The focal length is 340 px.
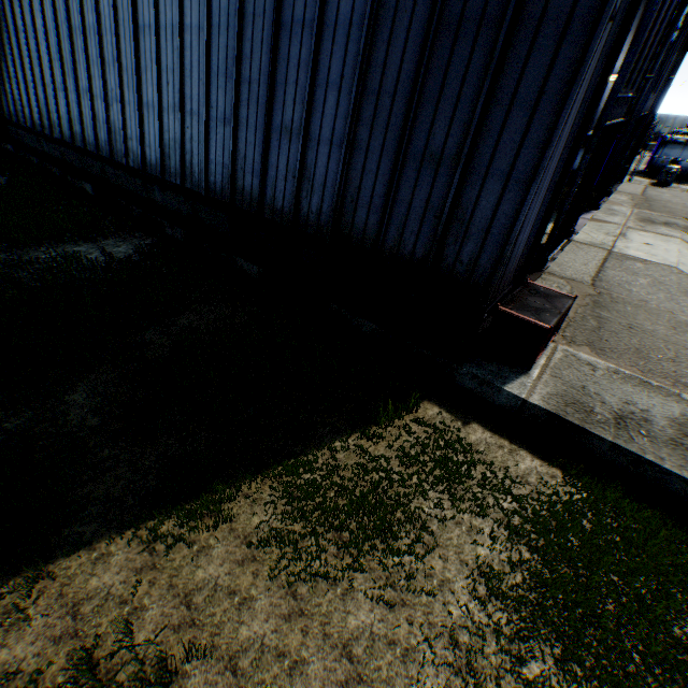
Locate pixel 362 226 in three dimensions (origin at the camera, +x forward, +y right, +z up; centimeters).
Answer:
(852, 47, 291)

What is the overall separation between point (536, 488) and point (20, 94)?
103ft

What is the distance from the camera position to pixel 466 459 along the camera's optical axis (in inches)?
264

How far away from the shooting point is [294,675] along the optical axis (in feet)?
13.7

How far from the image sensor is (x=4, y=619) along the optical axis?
434 cm

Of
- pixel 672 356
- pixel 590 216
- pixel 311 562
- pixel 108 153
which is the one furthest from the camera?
pixel 590 216

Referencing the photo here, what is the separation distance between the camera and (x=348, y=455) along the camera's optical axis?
21.7ft

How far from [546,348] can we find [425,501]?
5174mm

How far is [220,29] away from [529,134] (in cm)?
924

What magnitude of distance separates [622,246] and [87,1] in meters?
23.8

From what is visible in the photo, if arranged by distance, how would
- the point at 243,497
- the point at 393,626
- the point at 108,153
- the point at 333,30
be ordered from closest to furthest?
1. the point at 393,626
2. the point at 243,497
3. the point at 333,30
4. the point at 108,153

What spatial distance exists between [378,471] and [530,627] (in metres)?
2.91

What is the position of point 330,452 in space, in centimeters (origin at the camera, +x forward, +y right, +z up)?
(660, -26, -207)

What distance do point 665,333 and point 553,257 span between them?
4.87 meters

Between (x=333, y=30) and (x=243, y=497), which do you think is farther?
(x=333, y=30)

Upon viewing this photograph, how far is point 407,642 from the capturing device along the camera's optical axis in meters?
4.47

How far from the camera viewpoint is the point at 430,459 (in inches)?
257

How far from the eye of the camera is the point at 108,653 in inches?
161

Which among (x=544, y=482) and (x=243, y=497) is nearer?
(x=243, y=497)

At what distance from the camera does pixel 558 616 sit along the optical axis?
4750mm

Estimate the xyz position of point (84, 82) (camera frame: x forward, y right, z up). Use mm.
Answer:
(15242, -11503, 11598)

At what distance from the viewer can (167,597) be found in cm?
470

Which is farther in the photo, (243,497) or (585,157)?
(585,157)
